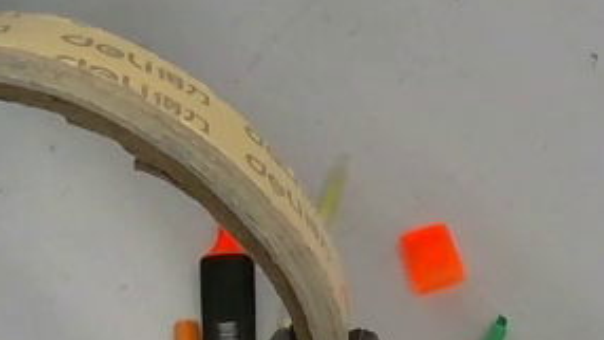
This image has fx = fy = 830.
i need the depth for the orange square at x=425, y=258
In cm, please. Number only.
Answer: 41.8
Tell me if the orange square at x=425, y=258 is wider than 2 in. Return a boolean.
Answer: false
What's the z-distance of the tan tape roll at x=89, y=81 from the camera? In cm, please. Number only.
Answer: 10.9
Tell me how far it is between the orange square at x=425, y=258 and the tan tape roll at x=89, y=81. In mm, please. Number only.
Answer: 318
